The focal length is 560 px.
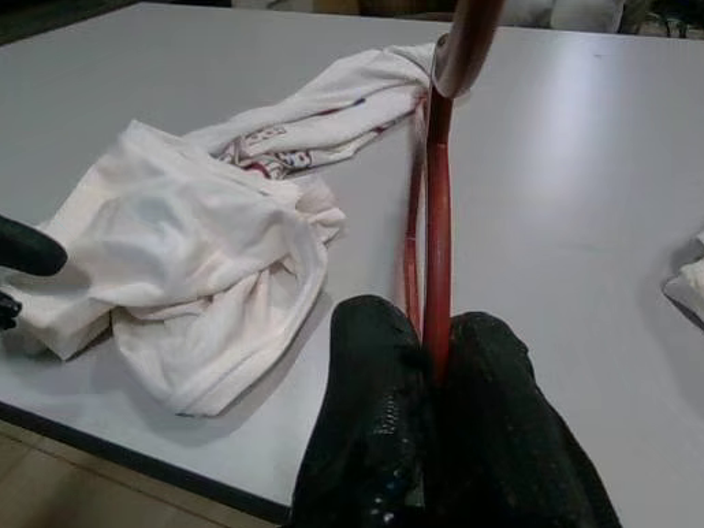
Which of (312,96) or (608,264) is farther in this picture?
(312,96)

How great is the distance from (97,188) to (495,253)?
0.211 meters

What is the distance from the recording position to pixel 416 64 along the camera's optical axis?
0.498 m

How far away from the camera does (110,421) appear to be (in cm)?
22.4

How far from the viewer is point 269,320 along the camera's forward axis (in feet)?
0.853

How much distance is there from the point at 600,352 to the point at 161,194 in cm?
21.9

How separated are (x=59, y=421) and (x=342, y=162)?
258mm

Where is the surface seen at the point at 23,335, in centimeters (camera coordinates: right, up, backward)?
(-15.6, -3.4, -26.9)

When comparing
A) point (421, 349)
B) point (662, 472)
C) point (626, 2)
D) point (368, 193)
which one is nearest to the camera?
point (421, 349)

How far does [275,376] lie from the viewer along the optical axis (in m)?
0.238

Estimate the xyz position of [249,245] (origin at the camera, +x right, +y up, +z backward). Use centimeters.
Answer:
(-5.0, 0.8, -27.3)

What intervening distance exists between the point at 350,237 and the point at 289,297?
0.215 feet

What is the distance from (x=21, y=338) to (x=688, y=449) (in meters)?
0.294

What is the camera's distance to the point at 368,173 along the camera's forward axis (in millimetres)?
393

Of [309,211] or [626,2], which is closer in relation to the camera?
[309,211]

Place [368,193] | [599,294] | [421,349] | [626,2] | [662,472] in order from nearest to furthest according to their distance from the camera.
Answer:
[421,349]
[662,472]
[599,294]
[368,193]
[626,2]

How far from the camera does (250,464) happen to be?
20.5 cm

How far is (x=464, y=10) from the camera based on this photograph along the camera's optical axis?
0.071m

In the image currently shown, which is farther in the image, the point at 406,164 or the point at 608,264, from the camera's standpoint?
the point at 406,164

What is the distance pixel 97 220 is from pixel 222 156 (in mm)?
118

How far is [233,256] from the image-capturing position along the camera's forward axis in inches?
10.53

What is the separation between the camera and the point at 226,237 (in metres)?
0.269

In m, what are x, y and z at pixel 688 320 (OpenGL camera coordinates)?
(0.159, -0.027, -0.250)
